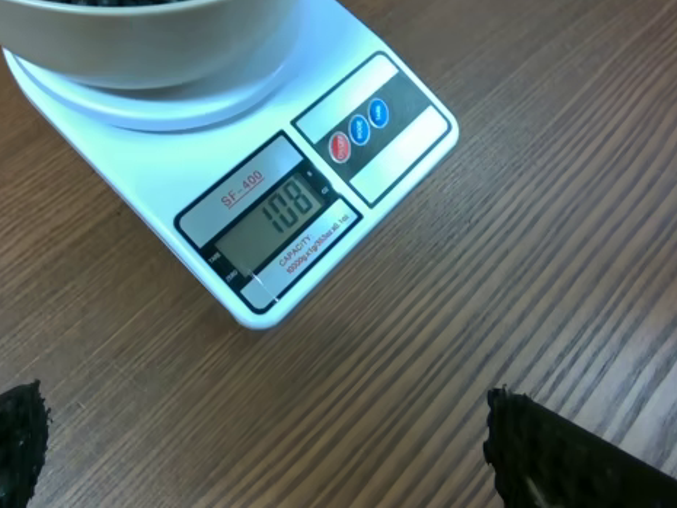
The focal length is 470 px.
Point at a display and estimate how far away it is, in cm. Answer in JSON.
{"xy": [286, 210], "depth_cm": 21.1}
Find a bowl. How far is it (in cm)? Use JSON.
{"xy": [134, 47], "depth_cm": 14.7}
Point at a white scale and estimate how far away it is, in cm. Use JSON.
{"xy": [264, 159], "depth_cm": 21.4}
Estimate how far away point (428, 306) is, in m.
0.227
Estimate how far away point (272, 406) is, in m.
0.205
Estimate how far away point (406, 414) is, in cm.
21.1
